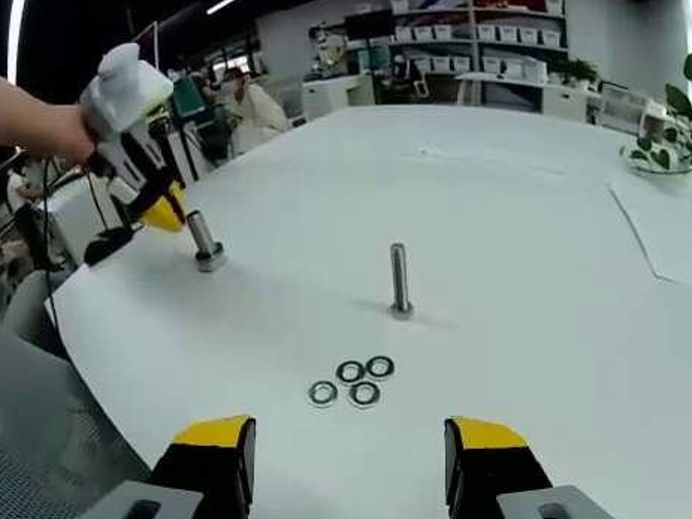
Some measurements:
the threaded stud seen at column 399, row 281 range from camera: 22.5 centimetres
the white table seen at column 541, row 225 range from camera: 31.9 centimetres
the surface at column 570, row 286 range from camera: 23.4 centimetres
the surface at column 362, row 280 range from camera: 28.3 centimetres
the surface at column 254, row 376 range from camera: 21.1 centimetres
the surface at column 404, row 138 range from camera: 66.7 centimetres
